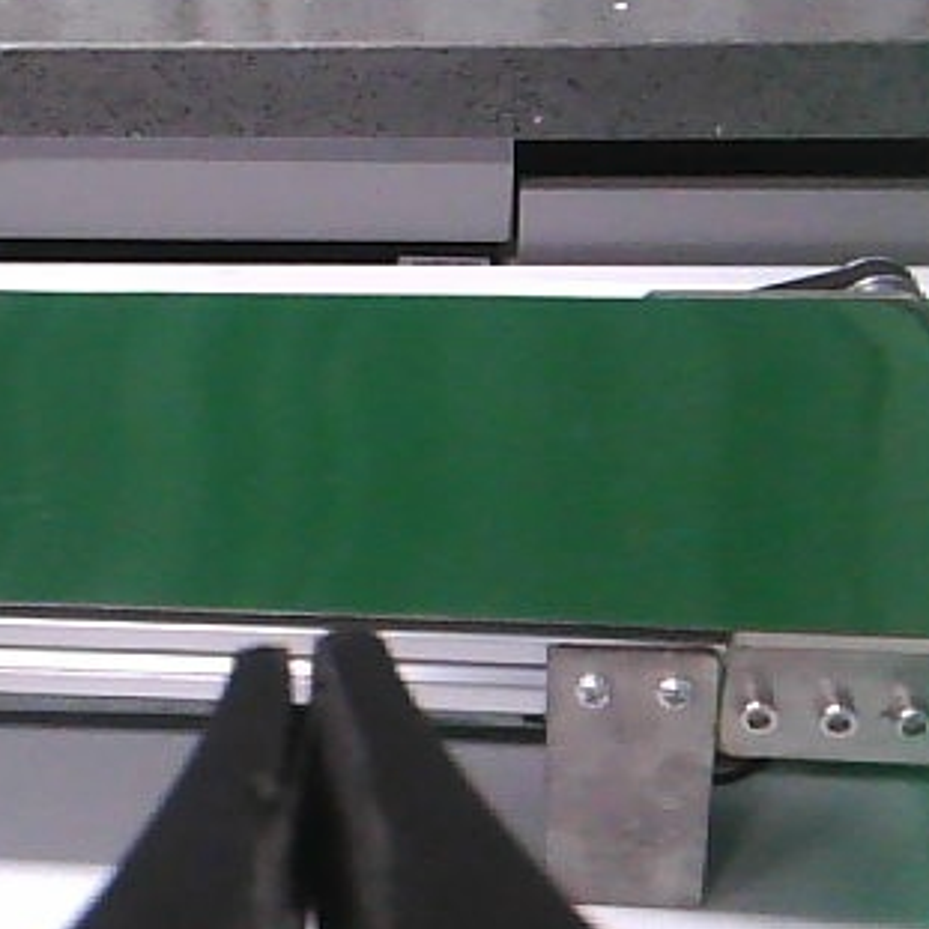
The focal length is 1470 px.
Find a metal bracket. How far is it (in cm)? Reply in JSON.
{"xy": [634, 706], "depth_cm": 29.3}
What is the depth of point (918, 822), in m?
0.334
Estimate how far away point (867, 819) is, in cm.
33.6
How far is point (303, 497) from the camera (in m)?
0.336
